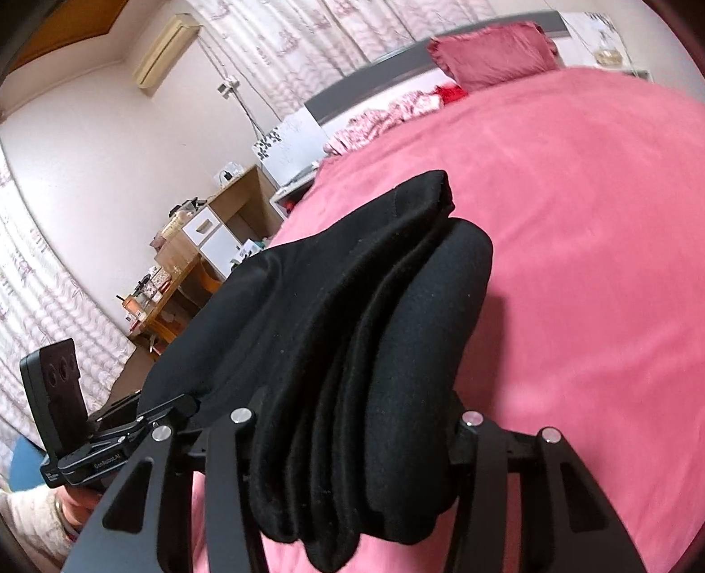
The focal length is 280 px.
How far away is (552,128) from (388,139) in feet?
2.425

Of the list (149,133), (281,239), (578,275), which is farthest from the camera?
(149,133)

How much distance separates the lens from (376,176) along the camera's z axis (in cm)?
67.6

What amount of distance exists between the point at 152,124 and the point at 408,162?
230.8 cm

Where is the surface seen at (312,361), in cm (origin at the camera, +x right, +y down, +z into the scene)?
(-1.4, 2.6, 9.2)

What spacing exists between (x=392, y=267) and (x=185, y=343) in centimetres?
20.7

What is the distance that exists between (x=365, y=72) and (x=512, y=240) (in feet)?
5.275

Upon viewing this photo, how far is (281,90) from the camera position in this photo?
147.1 cm

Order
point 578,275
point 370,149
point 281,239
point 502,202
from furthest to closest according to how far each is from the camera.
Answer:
point 370,149 → point 281,239 → point 502,202 → point 578,275

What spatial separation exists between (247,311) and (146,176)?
215.6 centimetres

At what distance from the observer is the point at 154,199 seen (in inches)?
62.61

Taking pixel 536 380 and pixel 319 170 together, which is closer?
pixel 536 380

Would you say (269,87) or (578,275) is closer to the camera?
(578,275)

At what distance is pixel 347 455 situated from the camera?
7.4cm

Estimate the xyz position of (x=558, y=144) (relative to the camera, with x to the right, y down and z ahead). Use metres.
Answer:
(0.363, -0.256, 0.336)

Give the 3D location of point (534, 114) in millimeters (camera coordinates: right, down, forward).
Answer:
(460, -444, 484)

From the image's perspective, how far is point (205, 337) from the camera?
21.6 centimetres

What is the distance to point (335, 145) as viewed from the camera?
134.9cm

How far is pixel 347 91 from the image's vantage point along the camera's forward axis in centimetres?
138.9

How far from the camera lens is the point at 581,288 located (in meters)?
0.174

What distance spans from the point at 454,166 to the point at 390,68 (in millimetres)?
1299

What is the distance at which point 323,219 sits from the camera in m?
0.655

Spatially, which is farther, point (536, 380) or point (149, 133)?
point (149, 133)
